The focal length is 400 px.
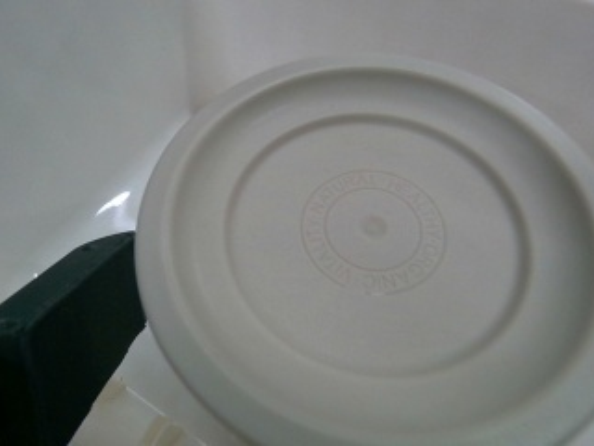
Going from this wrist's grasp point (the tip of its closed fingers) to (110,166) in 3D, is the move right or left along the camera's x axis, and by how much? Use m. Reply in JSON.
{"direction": "left", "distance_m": 0.089}

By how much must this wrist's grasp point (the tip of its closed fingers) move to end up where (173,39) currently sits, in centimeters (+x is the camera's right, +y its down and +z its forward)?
(-6.2, -8.7, 6.0)

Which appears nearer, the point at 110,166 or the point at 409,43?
the point at 409,43

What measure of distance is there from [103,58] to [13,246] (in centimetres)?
7.5

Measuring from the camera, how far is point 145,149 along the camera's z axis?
0.601ft

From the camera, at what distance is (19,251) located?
0.148 metres

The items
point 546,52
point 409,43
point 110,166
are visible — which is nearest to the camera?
point 546,52

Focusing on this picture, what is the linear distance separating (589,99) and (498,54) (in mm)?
29

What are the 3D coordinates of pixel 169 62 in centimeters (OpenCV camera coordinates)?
(-5.5, -7.0, 17.6)

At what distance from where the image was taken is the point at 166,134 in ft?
0.629

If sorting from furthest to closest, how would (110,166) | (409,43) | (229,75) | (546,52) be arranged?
1. (229,75)
2. (110,166)
3. (409,43)
4. (546,52)

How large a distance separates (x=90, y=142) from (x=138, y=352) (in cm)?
8.3

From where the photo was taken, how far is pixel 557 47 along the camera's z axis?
0.111 meters

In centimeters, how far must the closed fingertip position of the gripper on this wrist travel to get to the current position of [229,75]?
12.0

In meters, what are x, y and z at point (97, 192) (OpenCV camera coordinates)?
(-0.084, -0.013, 0.169)

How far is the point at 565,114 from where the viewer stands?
0.118m

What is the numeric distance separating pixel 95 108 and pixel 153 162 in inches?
1.45

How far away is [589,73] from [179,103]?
159 mm

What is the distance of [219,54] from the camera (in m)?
0.186

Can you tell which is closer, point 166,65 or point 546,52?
point 546,52

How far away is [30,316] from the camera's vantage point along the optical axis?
62 mm

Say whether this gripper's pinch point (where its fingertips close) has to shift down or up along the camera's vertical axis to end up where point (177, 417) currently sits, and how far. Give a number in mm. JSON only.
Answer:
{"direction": "down", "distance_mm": 54}

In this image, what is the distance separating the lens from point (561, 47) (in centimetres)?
11.1

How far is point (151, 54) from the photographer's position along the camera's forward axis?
0.544 ft

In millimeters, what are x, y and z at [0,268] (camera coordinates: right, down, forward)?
(-105, 16, 142)

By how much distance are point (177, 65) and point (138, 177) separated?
0.053 meters

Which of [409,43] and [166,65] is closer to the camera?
[409,43]
